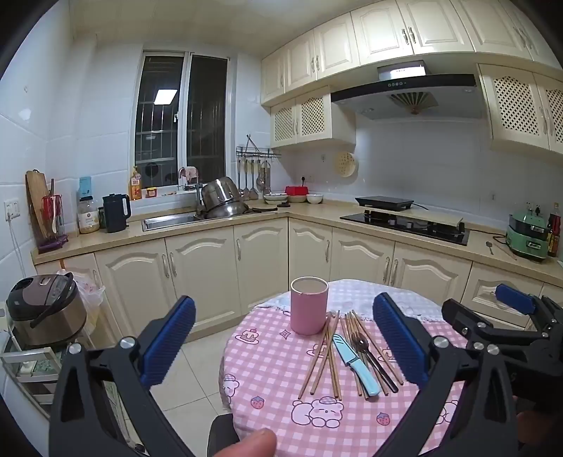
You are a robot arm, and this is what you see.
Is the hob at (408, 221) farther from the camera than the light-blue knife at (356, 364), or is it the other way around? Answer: The hob.
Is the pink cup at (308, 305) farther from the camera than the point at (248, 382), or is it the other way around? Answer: The pink cup at (308, 305).
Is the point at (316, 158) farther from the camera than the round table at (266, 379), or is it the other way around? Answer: The point at (316, 158).
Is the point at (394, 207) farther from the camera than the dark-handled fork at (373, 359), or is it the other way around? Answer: The point at (394, 207).
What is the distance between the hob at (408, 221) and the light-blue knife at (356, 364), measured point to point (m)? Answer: 0.976 m.
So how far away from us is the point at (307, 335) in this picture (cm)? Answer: 44.2 cm.
